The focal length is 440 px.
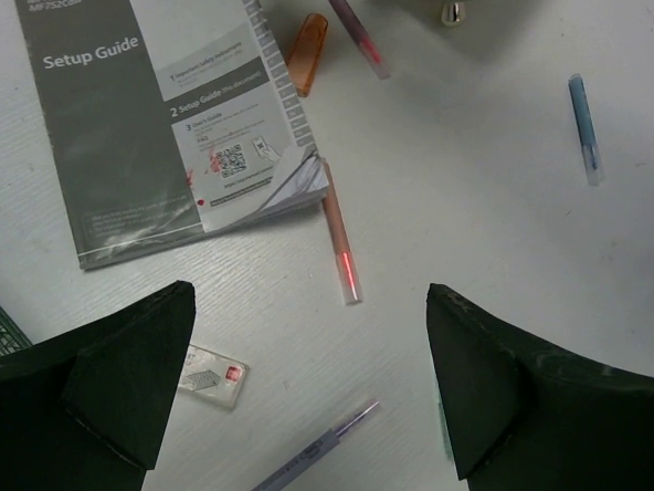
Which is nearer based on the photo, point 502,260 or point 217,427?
point 217,427

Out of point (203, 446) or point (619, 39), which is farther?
point (619, 39)

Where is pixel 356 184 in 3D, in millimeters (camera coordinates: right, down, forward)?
(25, -51, 364)

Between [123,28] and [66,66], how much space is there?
54 millimetres

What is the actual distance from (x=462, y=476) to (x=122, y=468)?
3.30 inches

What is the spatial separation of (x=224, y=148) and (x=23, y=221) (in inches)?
5.86

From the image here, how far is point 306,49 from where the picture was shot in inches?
14.87

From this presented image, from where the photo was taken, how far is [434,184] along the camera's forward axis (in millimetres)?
381

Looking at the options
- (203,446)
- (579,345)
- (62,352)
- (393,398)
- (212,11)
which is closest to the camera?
(62,352)

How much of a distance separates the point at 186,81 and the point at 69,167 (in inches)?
4.29

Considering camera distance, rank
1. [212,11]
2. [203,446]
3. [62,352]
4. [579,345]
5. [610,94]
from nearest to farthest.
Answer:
[62,352] < [203,446] < [212,11] < [579,345] < [610,94]

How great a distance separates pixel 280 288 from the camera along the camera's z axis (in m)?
0.327

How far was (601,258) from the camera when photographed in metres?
0.400

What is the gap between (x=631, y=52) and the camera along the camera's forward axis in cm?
48.5

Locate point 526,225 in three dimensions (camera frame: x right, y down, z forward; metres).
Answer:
(0.180, -0.018, 0.391)

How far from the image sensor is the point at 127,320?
10.5 cm

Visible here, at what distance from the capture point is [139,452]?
4.23 inches

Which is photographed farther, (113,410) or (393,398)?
(393,398)

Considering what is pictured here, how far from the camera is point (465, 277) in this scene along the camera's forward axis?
364 millimetres

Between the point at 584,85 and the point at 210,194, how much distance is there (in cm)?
40.4

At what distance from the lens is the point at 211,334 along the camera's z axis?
307 mm

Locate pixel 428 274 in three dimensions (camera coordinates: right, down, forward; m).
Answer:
(0.083, 0.024, 0.357)

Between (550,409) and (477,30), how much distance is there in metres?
0.464
